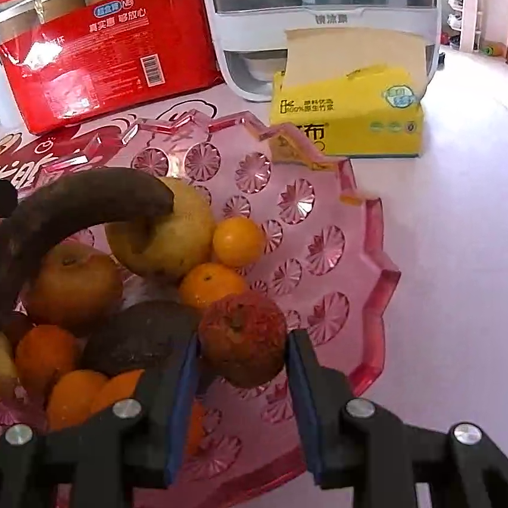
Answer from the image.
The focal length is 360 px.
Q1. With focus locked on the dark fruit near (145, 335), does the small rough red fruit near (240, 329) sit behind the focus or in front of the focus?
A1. In front of the focus.

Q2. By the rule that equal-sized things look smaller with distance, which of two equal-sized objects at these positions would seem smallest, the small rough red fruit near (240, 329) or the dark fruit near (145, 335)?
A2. The dark fruit.

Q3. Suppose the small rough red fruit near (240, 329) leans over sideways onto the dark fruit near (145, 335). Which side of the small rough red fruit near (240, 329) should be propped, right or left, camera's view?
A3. Left.

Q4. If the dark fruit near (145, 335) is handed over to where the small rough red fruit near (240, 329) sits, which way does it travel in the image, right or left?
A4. Right.

